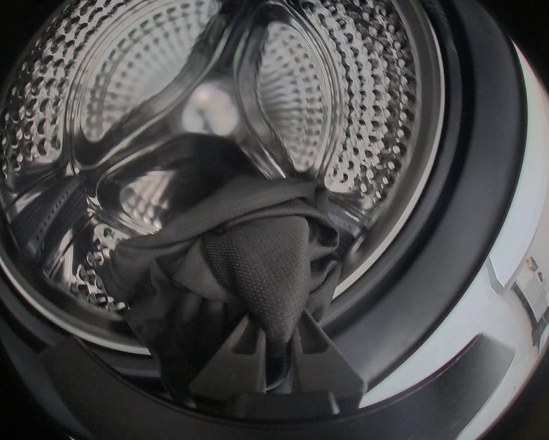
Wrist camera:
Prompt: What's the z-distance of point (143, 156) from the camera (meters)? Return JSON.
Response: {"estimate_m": 0.161}

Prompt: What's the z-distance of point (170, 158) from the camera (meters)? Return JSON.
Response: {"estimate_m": 0.192}

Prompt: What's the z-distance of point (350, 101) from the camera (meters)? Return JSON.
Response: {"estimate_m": 0.203}

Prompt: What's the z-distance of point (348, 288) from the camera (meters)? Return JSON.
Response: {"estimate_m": 0.103}

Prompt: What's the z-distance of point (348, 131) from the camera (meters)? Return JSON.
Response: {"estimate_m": 0.231}

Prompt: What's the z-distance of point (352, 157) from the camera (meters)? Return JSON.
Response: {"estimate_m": 0.242}

